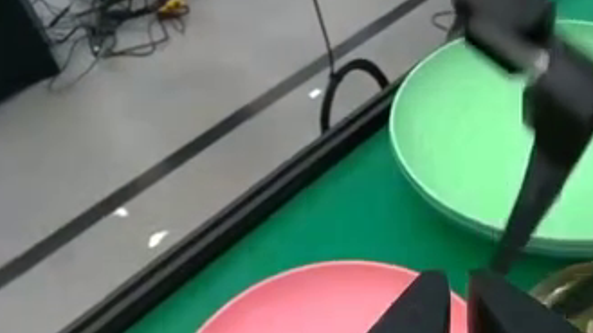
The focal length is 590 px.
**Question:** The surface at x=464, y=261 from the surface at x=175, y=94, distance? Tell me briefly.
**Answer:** Just about 193 cm.

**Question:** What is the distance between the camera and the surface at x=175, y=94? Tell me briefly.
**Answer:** 222 cm from the camera.

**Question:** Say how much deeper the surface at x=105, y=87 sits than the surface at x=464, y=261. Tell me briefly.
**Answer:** The gap is 195 cm.

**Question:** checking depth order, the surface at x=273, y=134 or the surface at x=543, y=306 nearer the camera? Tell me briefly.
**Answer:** The surface at x=543, y=306 is in front.

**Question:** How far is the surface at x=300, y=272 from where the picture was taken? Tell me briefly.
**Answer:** 39 cm.

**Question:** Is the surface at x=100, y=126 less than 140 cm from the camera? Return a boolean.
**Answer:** false

